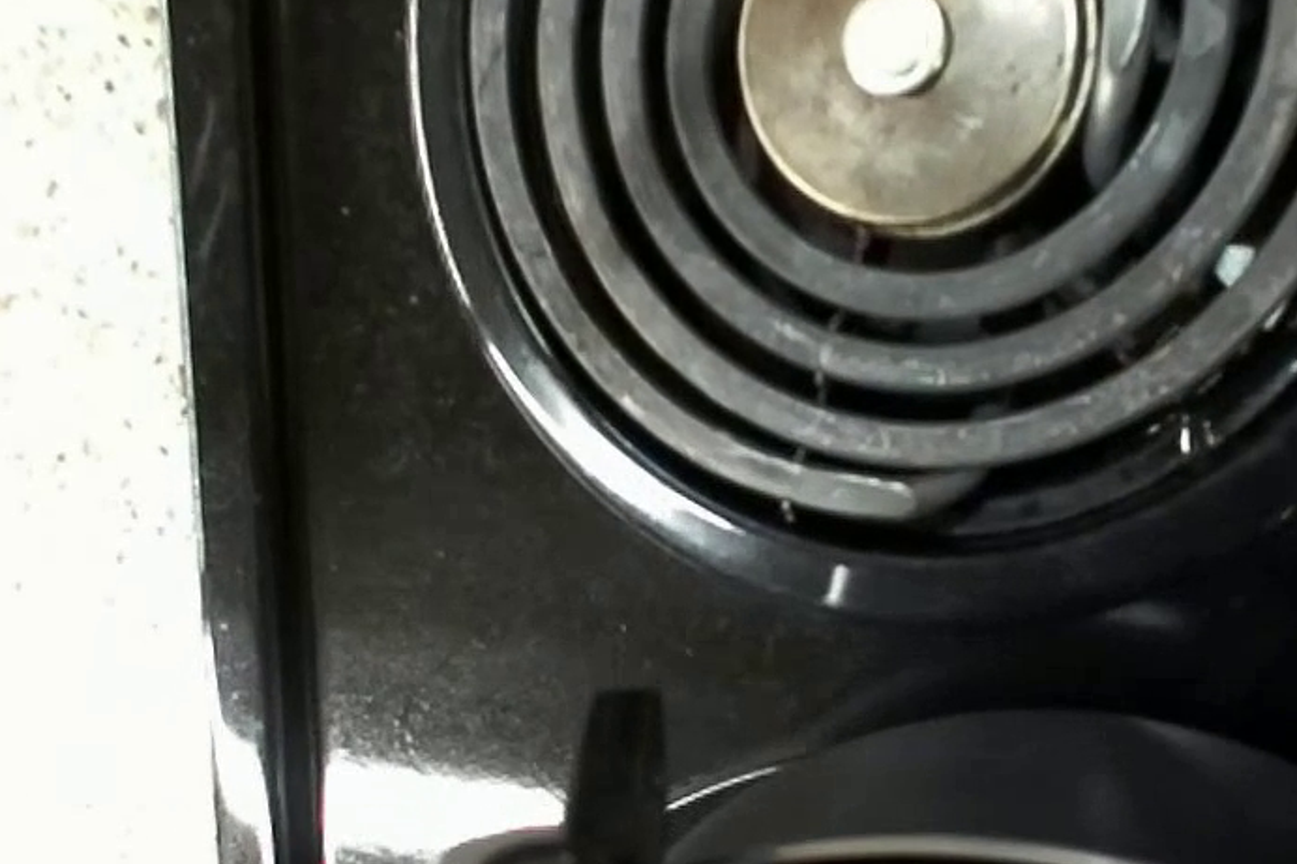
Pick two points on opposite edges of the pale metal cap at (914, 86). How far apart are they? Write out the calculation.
Real size ≈ 5.3 cm
Edge pixels: (739, 86), (1084, 86)
Size in pixels = 1084 − 739 = 345 px
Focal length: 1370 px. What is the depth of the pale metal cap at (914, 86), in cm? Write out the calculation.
Distance from the camera = focal length × real size / size in pixels = 1370 × 5.3 / 345 = 21.0 cm
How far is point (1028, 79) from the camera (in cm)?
20.3
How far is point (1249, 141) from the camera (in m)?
0.20
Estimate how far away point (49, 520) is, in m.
0.36
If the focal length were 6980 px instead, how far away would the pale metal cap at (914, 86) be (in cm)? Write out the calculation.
Distance from the camera = focal length × real size / size in pixels = 6980 × 5.3 / 345 = 107.2 cm
